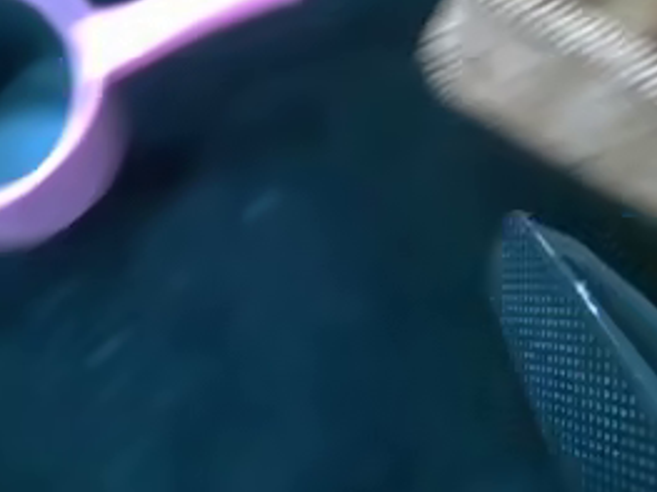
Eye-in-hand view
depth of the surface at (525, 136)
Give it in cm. 30.4 cm
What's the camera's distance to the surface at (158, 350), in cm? 28.3 cm
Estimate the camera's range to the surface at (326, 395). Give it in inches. 11.0 in
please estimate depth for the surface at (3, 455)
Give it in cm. 27.2 cm
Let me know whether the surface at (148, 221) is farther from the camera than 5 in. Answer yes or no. yes
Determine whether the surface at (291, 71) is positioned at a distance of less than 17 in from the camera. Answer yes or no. yes
